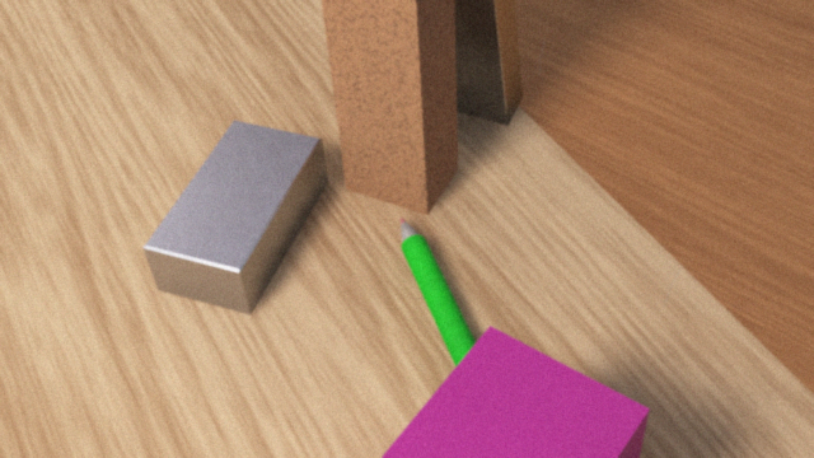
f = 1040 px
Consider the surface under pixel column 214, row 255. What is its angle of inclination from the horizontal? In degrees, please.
About 0°.
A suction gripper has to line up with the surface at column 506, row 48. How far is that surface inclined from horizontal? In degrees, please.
About 89°.
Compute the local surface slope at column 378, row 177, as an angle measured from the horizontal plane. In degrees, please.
About 90°.
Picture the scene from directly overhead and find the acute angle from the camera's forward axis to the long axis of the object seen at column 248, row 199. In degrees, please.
About 23°.
